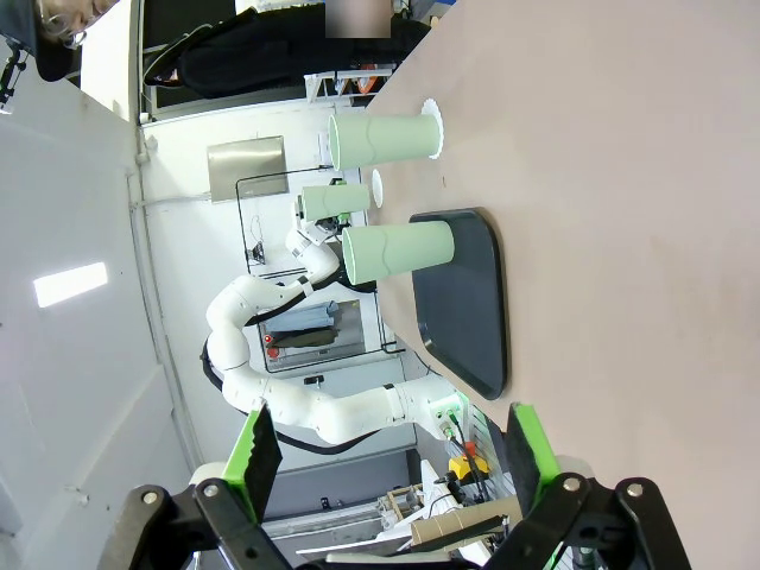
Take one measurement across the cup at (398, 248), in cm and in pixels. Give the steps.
Real span: about 6.8 cm
Endpoints: (393, 225), (403, 270)
Apparent span = sqrt((403 - 393)^2 + (270 - 225)^2) = 46 px
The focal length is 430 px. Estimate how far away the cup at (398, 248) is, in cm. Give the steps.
Distance = focal length * real span / apparent span = 430 * 6.8 / 46 = 63.6 cm
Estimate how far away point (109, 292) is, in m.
2.968
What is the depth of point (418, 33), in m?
2.188
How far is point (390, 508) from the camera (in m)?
3.360
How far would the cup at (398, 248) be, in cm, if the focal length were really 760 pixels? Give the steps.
Distance = focal length * real span / apparent span = 760 * 6.8 / 46 = 112.3 cm
